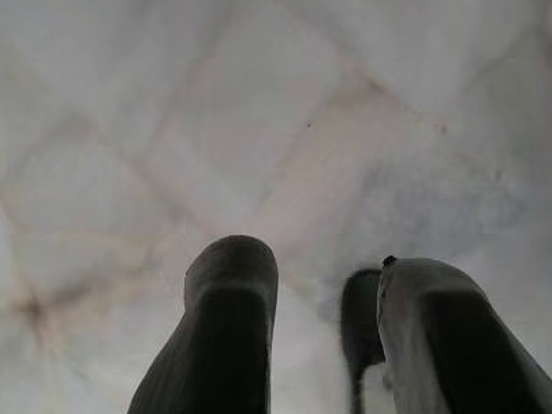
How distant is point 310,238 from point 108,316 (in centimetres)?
26.6

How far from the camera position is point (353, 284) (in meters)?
0.648

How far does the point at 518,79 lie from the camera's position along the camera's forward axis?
0.638m

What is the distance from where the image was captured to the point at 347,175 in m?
0.653

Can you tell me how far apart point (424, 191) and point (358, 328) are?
0.176 metres

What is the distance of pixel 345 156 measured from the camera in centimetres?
65.4

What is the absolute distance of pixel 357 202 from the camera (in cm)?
65.2

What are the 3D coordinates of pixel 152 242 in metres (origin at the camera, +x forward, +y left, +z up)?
(0.675, 0.150, -0.043)

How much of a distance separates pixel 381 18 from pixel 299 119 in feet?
0.500

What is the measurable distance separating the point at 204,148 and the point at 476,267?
0.348m

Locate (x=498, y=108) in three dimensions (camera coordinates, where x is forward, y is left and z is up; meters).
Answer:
(0.639, -0.257, 0.114)

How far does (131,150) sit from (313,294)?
280 mm

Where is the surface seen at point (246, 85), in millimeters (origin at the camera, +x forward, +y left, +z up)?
(665, 35, 145)

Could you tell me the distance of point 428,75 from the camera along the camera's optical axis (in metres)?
0.646

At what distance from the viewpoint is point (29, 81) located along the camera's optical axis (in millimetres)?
693

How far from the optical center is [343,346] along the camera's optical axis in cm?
65.4

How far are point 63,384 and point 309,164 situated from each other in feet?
1.335

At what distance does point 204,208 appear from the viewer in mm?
669
